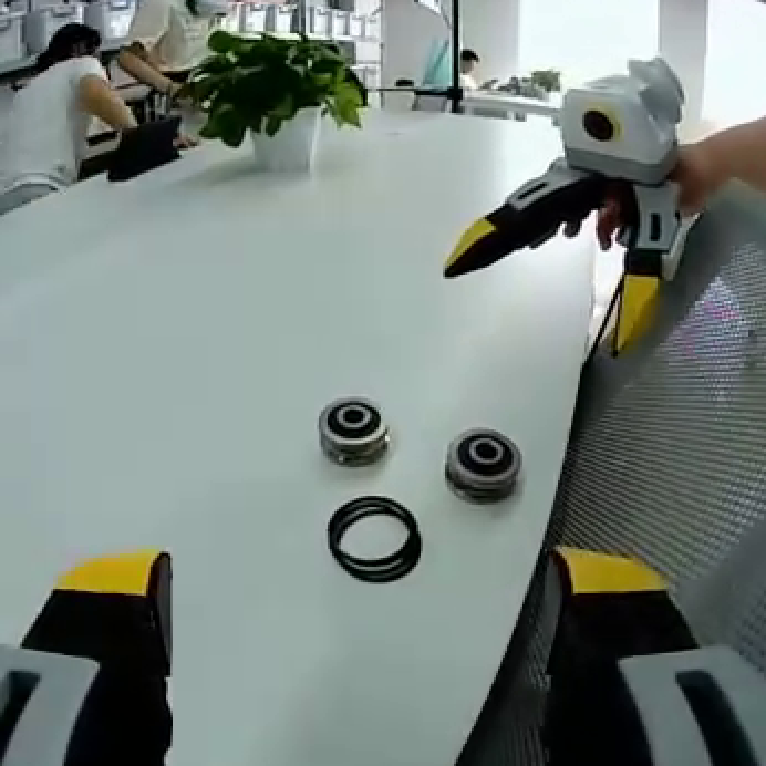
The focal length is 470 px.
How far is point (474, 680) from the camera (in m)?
0.162
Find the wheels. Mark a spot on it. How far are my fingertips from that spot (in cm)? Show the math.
Where the fingertips would meet: pixel (391, 563), depth: about 11.6 cm
Wheels: pixel (355, 428), depth: about 26.9 cm
Ahead = object depth - fingertip depth = 26.9 - 11.6 = 15.3 cm
Right of the fingertips: about -1.7 cm
Down from the fingertips: about -1.0 cm
Total distance = sqrt(ahead^2 + right^2 + down^2) = sqrt(15.3^2 + (-1.7)^2 + (-1.0)^2) = 15.4 cm
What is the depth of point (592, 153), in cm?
27.5
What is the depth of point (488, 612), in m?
0.190
